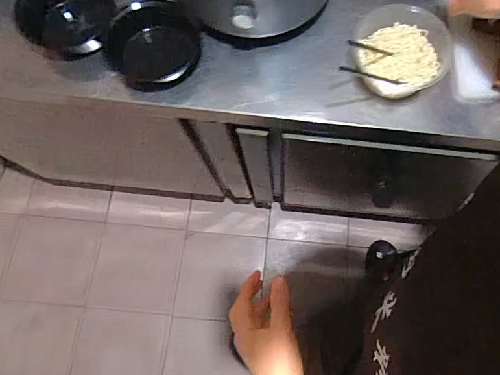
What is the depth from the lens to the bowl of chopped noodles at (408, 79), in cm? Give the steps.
Edges: (349, 46), (451, 46)
Physical size across the view ≈ 18.2 cm
Size in the image = 451 - 349 = 102 px
Focal length ≈ 390 px
Distance from the camera = focal length × physical size / size in the image = 390 × 18.2 / 102 = 69.6 cm
